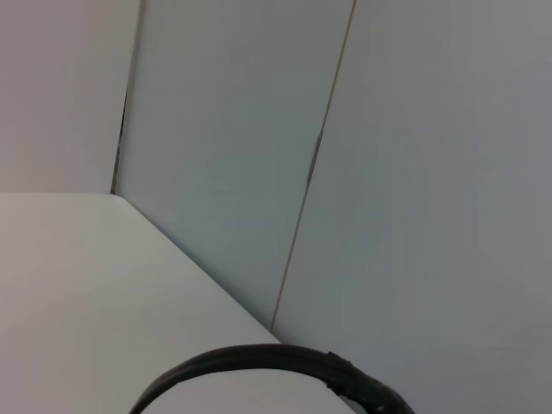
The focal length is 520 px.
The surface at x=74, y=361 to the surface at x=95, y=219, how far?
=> Going straight from the surface at x=74, y=361 to the surface at x=95, y=219 covers 30.4 centimetres.
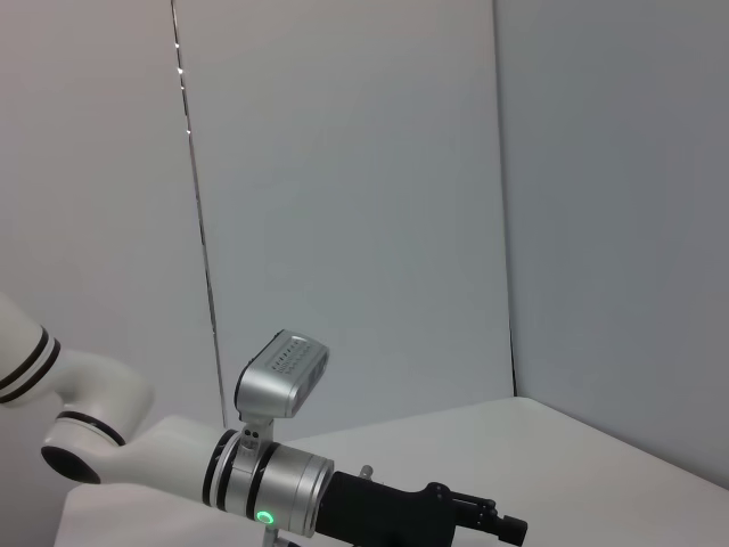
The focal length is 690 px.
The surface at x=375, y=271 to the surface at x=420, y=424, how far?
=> Going straight from the surface at x=375, y=271 to the surface at x=420, y=424 covers 20.5 centimetres.
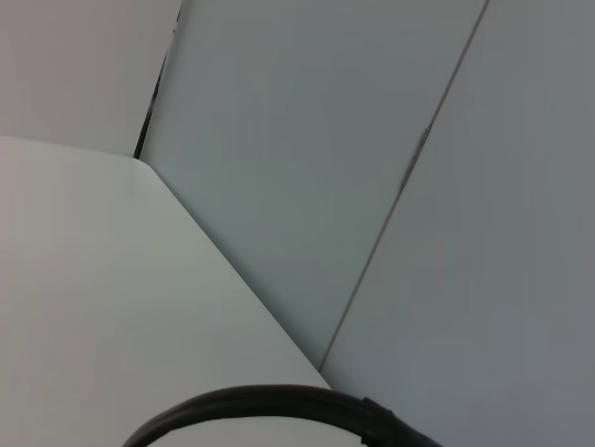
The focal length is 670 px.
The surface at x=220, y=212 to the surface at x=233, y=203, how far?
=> Going straight from the surface at x=220, y=212 to the surface at x=233, y=203 covers 2.3 centimetres.
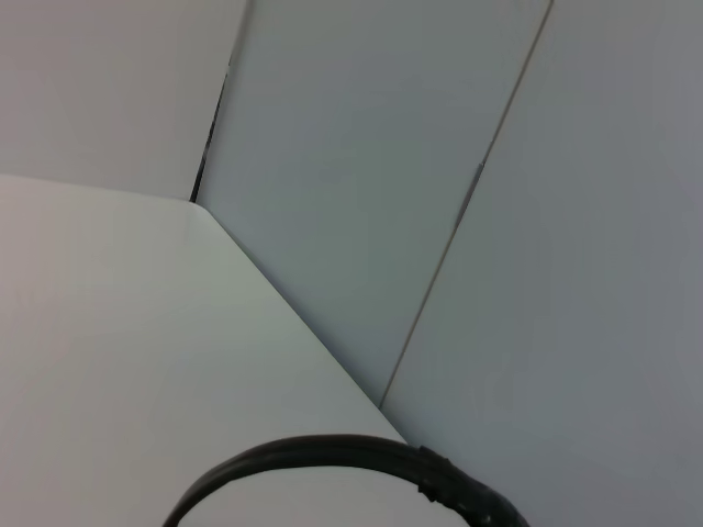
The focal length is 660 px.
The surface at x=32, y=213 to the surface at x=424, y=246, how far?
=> Going straight from the surface at x=32, y=213 to the surface at x=424, y=246 covers 35.9 centimetres.
